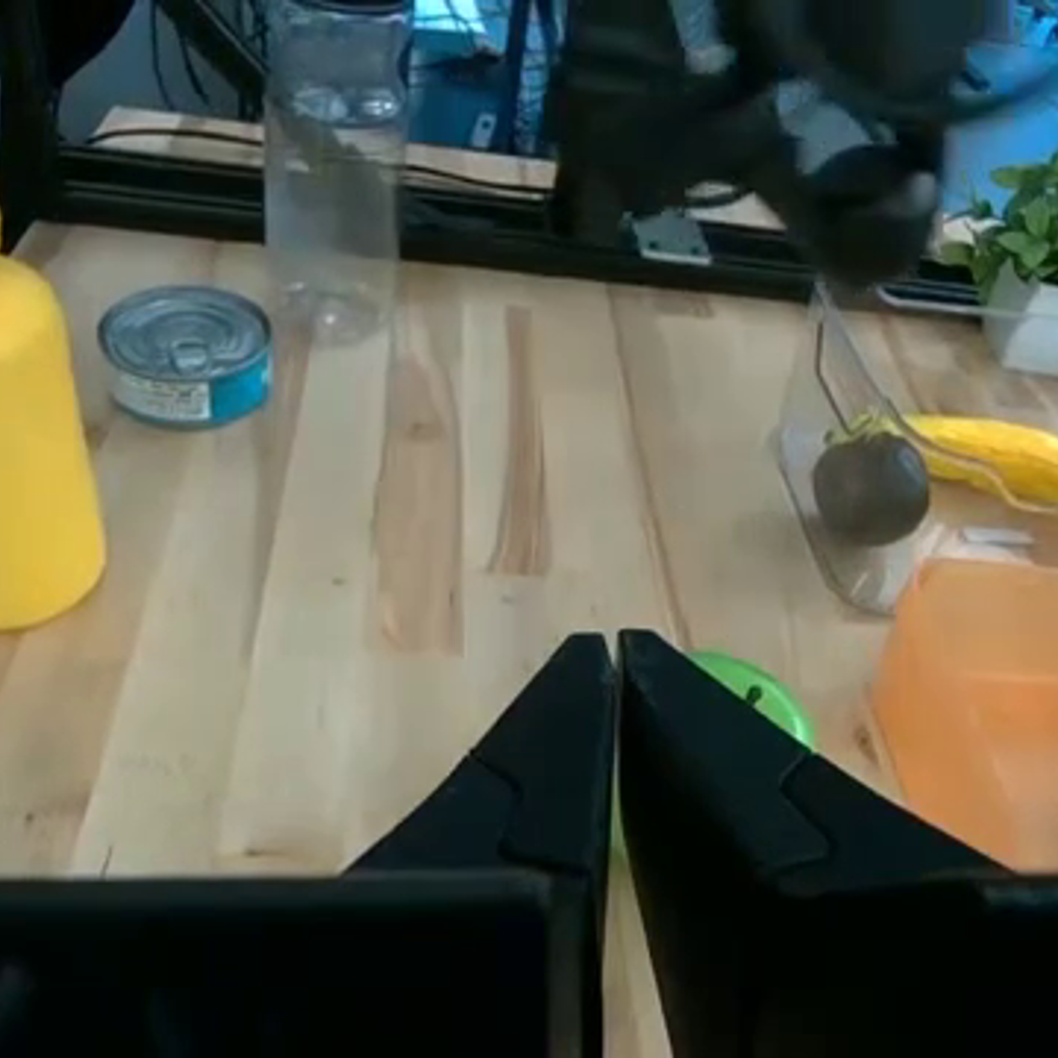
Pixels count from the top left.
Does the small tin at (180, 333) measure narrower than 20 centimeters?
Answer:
Yes.
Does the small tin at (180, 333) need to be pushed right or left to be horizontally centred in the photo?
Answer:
Right.
